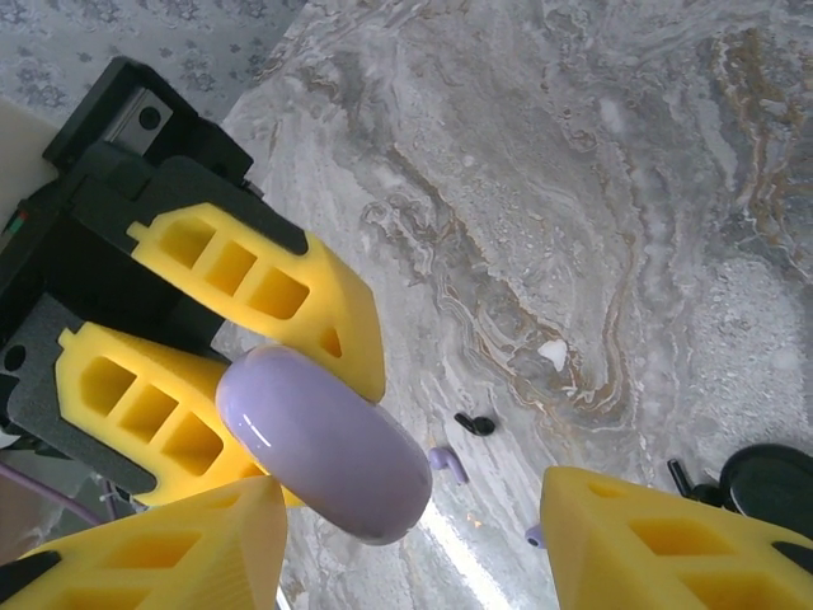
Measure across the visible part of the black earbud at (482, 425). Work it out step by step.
True size ~ 2.7 cm
Edge pixels: (458, 423), (496, 427)
Size in the image = sqrt((496 - 458)**2 + (427 - 423)**2) = 38 px
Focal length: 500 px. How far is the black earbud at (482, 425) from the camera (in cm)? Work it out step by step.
Depth = focal length * true size / size in the image = 500 * 2.7 / 38 = 35.5 cm
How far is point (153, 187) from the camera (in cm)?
11.1
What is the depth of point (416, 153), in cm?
45.1
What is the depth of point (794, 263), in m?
0.280
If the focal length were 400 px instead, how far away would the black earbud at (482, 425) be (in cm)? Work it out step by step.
Depth = focal length * true size / size in the image = 400 * 2.7 / 38 = 28.4 cm
